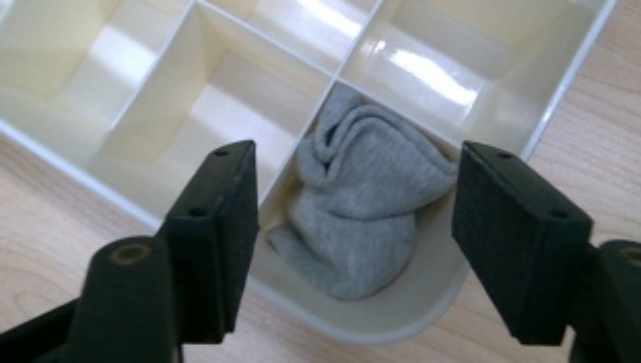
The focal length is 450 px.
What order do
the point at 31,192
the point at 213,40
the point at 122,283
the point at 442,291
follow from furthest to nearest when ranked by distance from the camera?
the point at 31,192 → the point at 213,40 → the point at 442,291 → the point at 122,283

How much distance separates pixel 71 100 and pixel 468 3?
0.18 meters

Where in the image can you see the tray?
[143, 192]

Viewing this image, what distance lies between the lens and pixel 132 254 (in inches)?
2.67

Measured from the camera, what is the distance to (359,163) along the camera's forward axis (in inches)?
5.96

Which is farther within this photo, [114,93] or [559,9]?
[114,93]

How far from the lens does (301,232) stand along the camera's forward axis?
0.16 m

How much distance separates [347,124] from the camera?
150mm

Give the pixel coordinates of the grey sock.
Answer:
(363, 201)

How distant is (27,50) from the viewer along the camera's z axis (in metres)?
0.17

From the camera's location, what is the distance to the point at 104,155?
15.3 cm

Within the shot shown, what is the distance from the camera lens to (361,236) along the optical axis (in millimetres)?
153

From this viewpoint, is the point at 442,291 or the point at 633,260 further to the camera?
the point at 442,291

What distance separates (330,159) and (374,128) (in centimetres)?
1.8

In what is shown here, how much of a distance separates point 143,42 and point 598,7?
0.585ft

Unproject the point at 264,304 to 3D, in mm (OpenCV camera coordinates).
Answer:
(-24, 52, 194)

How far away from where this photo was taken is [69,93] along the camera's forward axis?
0.662 ft

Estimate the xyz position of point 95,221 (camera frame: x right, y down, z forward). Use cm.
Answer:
(-10.0, 1.8, 20.0)

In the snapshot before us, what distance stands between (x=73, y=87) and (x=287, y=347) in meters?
0.15
